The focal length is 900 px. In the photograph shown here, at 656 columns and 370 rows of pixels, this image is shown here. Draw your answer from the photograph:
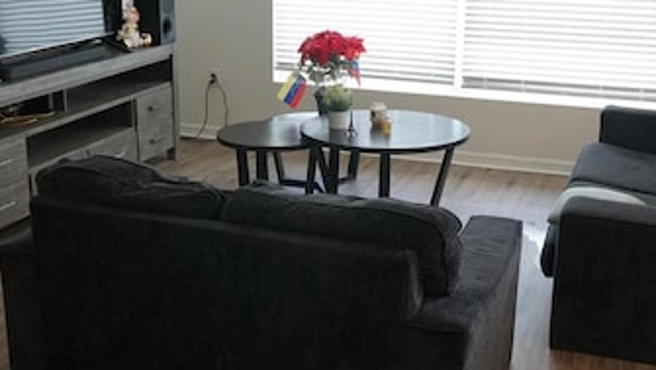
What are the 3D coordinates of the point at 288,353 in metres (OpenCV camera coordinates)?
(-0.11, 0.45, 2.43)

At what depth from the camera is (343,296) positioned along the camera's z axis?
232 centimetres

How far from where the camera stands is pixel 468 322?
2.28m

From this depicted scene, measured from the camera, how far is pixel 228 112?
6.29 m

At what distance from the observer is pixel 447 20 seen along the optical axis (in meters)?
5.69

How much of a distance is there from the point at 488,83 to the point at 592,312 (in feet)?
9.03

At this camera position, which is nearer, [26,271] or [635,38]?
[26,271]

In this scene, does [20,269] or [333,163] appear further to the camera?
[333,163]

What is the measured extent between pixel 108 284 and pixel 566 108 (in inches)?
144

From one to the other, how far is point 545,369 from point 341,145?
1.41 meters

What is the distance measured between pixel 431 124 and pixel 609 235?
4.88ft

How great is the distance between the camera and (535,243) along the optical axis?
14.4 ft

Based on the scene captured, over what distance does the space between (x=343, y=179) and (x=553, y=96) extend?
5.05 feet

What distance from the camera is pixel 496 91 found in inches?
225

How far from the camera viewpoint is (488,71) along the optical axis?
570 centimetres

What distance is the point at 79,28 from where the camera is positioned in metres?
5.03

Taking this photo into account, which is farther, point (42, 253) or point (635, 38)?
point (635, 38)

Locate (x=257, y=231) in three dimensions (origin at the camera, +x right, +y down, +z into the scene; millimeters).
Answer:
(-186, 123, 2366)

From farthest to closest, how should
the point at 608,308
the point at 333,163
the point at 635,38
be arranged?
the point at 635,38 > the point at 333,163 > the point at 608,308

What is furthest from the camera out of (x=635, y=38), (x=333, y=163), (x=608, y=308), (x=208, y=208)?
(x=635, y=38)

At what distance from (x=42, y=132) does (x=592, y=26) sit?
3.25 meters

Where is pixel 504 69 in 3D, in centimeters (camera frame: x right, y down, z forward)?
(112, -73, 567)

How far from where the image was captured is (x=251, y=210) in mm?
2407
